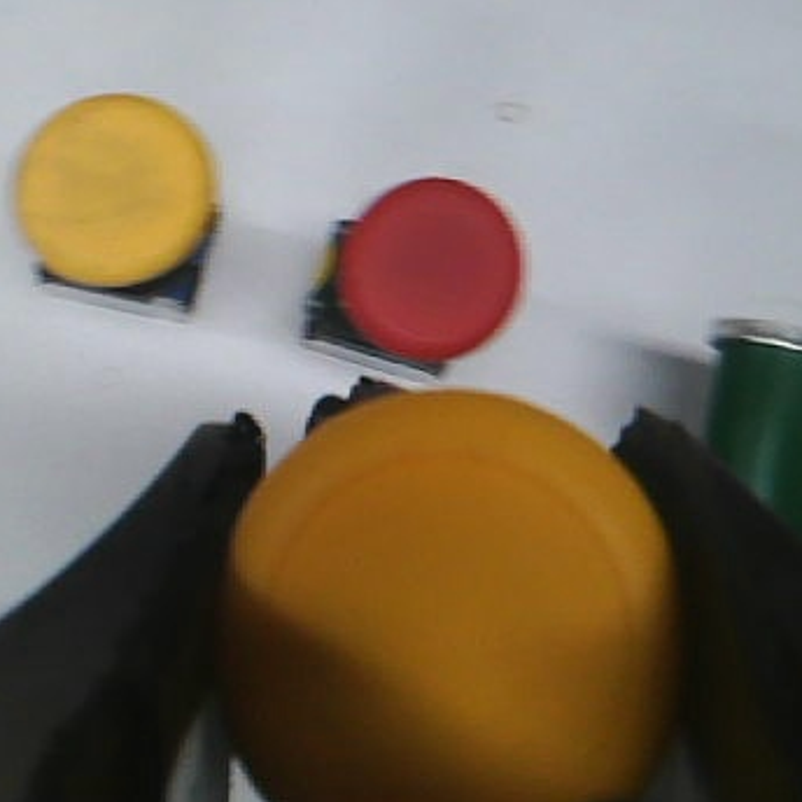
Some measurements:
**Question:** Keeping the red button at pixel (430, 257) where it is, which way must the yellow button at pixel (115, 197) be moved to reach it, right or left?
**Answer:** right

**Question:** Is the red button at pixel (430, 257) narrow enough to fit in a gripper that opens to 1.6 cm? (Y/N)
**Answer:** N

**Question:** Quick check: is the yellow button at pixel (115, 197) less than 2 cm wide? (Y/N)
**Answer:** N

